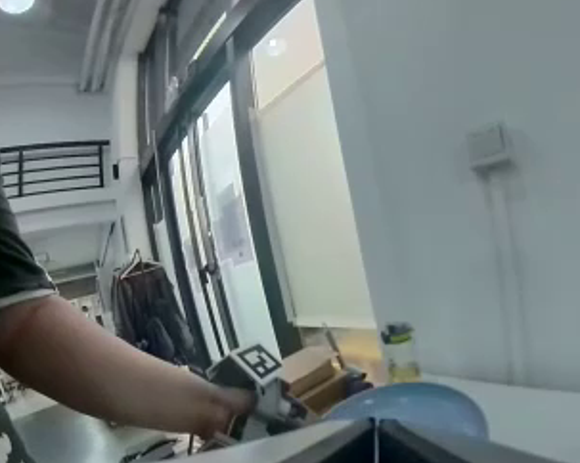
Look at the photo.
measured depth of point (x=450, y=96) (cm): 53.9
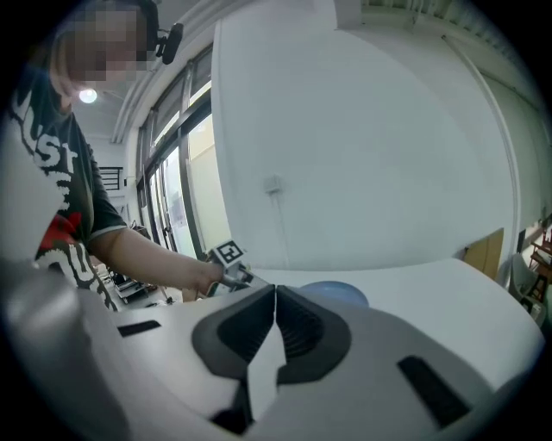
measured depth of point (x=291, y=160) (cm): 65.8
